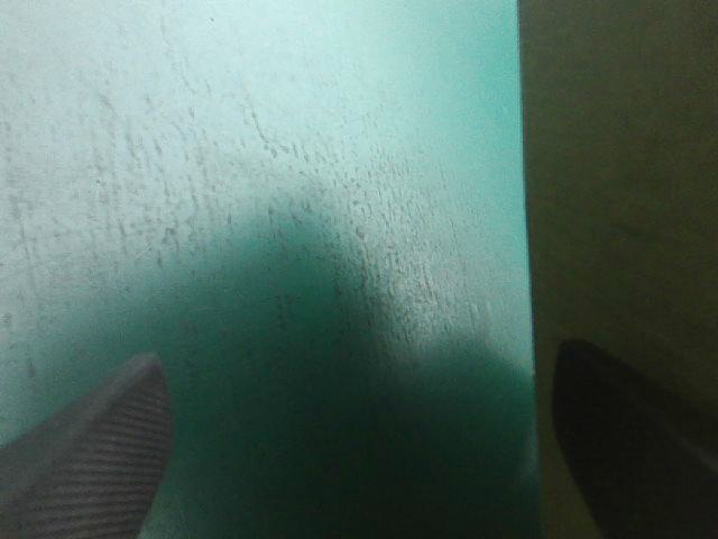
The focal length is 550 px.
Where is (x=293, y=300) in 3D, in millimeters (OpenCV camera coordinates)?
(-39, 37, 350)

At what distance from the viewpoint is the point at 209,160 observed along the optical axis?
13.56 inches

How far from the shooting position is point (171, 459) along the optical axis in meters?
0.280

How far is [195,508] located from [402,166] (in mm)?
280

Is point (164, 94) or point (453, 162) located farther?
point (453, 162)

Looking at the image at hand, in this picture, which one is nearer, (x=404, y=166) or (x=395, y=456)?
(x=395, y=456)

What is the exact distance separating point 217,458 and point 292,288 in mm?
108

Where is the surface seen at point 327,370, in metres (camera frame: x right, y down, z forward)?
(-0.017, 0.080, 0.347)

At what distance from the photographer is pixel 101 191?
300 mm

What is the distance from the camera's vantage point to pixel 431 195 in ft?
1.485

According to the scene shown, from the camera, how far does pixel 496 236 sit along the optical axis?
48.4 centimetres

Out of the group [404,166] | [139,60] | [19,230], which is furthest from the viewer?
[404,166]

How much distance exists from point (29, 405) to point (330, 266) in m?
0.187

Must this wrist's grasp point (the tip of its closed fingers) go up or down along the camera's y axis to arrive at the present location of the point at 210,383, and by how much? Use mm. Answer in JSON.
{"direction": "down", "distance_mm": 46}

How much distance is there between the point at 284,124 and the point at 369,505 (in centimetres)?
25.3

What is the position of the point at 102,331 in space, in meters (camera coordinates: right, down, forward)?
(-0.126, 0.045, 0.280)

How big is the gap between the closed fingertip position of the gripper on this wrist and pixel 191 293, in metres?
0.214

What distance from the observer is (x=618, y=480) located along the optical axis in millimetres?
95

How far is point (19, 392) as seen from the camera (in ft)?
0.825

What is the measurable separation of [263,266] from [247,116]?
0.104 meters

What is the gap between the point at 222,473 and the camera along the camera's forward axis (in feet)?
0.962

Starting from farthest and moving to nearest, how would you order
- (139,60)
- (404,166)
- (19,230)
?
(404,166), (139,60), (19,230)

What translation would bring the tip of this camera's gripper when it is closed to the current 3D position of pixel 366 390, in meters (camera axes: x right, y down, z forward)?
(0.006, 0.064, 0.237)

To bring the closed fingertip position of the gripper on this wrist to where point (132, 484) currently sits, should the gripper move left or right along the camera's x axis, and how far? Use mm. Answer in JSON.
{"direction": "left", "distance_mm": 42}

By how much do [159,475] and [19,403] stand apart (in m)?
0.179

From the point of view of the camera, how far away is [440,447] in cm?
37.2

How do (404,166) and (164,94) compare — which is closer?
(164,94)
